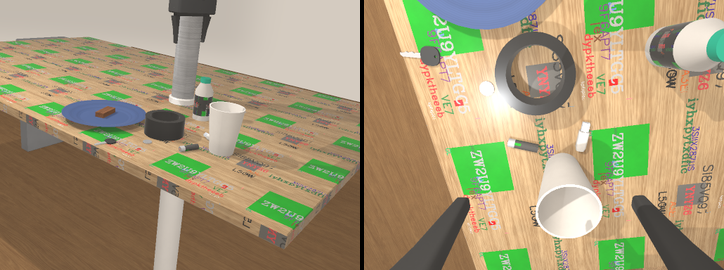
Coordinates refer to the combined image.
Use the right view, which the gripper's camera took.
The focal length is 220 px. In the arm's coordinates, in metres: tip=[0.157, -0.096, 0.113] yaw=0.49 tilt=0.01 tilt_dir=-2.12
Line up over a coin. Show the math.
Coin: at (486, 88)
Going straight down, the gripper lands at: (546, 109)
Error right in the image ~ -0.090 m
Error up in the image ~ 0.022 m
Image right, in the arm's axes = (cos(yaw), sin(yaw)) = (cos(0.49), sin(0.49)) = (0.882, 0.471)
Image up, in the arm's axes = (-sin(yaw), cos(yaw)) = (-0.471, 0.882)
Move = error right * image right + error up * image up = -0.090 * (0.882, 0.471) + 0.022 * (-0.471, 0.882) = (-0.090, -0.023) m
New position = tip + move = (0.157, -0.096) + (-0.090, -0.023) = (0.067, -0.119) m
Distance to move = sqrt((-0.090)**2 + (-0.023)**2) = 0.093 m
Lined up already (within 0.02 m)? 0.093 >= 0.02, so no
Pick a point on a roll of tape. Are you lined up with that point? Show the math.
Roll of tape: at (510, 87)
Going straight down, the gripper lands at: (546, 109)
Error right in the image ~ -0.049 m
Error up in the image ~ 0.029 m
Image right, in the arm's axes = (cos(yaw), sin(yaw)) = (cos(0.49), sin(0.49)) = (0.882, 0.471)
Image up, in the arm's axes = (-sin(yaw), cos(yaw)) = (-0.471, 0.882)
Move = error right * image right + error up * image up = -0.049 * (0.882, 0.471) + 0.029 * (-0.471, 0.882) = (-0.057, 0.002) m
New position = tip + move = (0.157, -0.096) + (-0.057, 0.002) = (0.100, -0.094) m
Distance to move = sqrt((-0.057)**2 + 0.002**2) = 0.057 m
Lined up (within 0.02 m)? 0.057 >= 0.02, so no
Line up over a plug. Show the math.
Plug: at (583, 137)
Going straight down, the gripper lands at: (546, 109)
Error right in the image ~ 0.059 m
Error up in the image ~ -0.054 m
Image right, in the arm's axes = (cos(yaw), sin(yaw)) = (cos(0.49), sin(0.49)) = (0.882, 0.471)
Image up, in the arm's axes = (-sin(yaw), cos(yaw)) = (-0.471, 0.882)
Move = error right * image right + error up * image up = 0.059 * (0.882, 0.471) + (-0.054) * (-0.471, 0.882) = (0.077, -0.020) m
New position = tip + move = (0.157, -0.096) + (0.077, -0.020) = (0.234, -0.116) m
Distance to move = sqrt(0.077**2 + (-0.020)**2) = 0.080 m
Lined up already (within 0.02 m)? 0.080 >= 0.02, so no
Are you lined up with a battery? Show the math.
Battery: at (522, 145)
Going straight down, the gripper lands at: (546, 109)
Error right in the image ~ -0.038 m
Error up in the image ~ -0.068 m
Image right, in the arm's axes = (cos(yaw), sin(yaw)) = (cos(0.49), sin(0.49)) = (0.882, 0.471)
Image up, in the arm's axes = (-sin(yaw), cos(yaw)) = (-0.471, 0.882)
Move = error right * image right + error up * image up = -0.038 * (0.882, 0.471) + (-0.068) * (-0.471, 0.882) = (-0.001, -0.078) m
New position = tip + move = (0.157, -0.096) + (-0.001, -0.078) = (0.156, -0.174) m
Distance to move = sqrt((-0.001)**2 + (-0.078)**2) = 0.078 m
Lined up (within 0.02 m)? 0.078 >= 0.02, so no
